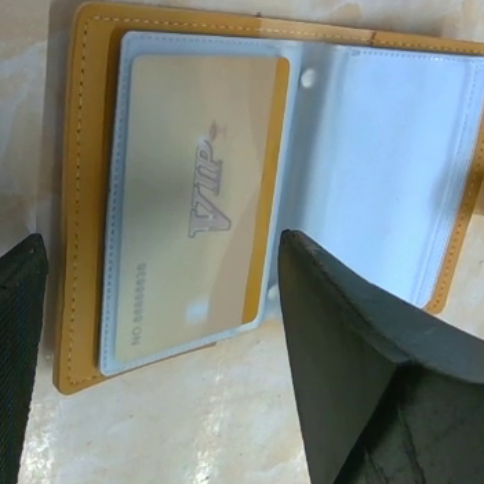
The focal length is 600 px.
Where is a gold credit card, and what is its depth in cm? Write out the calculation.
Position in the image: (207, 99)
Edges: (174, 353), (210, 56)
Size in the image = √((210 - 174)² + (353 - 56)²) = 299 px
Physical size ≈ 8.8 cm
Distance from the camera = focal length · physical size / size in the image = 600 · 8.8 / 299 = 17.7 cm
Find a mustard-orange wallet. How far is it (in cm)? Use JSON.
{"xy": [257, 127], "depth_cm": 17.3}
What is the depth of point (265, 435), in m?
0.23
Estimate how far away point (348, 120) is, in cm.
18.8
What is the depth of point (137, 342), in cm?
17.1
